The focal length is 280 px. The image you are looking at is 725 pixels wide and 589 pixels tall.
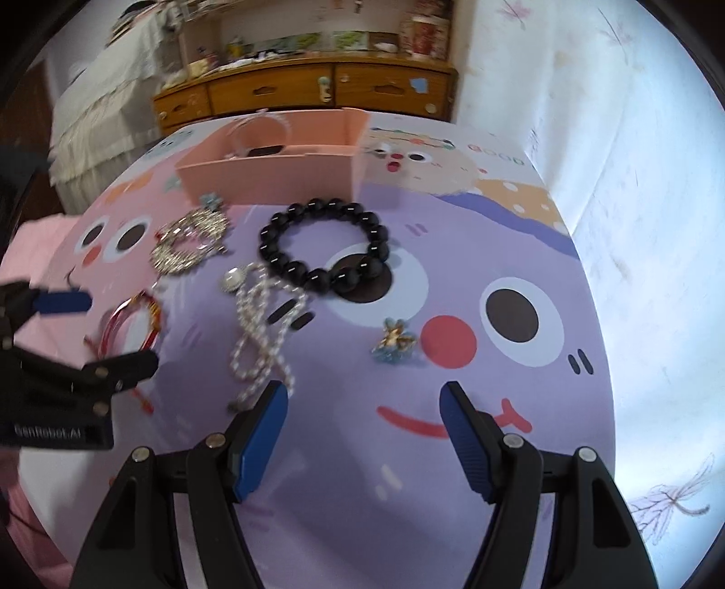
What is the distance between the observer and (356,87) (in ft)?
2.077

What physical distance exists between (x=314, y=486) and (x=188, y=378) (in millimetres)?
93

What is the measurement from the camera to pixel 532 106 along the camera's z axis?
0.902 feet

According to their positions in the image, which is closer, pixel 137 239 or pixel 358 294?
pixel 358 294

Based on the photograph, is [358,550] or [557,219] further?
[557,219]

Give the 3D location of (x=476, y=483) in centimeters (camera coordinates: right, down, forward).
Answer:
(3.5, 5.3, 6.8)

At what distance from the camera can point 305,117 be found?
25.3cm

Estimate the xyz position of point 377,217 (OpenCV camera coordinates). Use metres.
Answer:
(0.010, -0.068, 0.191)

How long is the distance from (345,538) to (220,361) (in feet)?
0.376

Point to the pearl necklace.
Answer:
(258, 330)

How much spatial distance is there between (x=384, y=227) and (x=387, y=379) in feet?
0.334

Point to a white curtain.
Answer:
(611, 136)

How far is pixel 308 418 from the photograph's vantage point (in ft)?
0.419

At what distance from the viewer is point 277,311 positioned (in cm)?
16.0

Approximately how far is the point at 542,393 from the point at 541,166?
0.311 meters

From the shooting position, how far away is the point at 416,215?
0.696ft

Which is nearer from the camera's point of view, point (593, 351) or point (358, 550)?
point (358, 550)

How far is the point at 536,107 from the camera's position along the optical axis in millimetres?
257

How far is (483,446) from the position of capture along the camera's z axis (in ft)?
0.232

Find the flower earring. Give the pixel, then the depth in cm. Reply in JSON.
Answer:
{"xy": [393, 346], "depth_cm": 13.6}
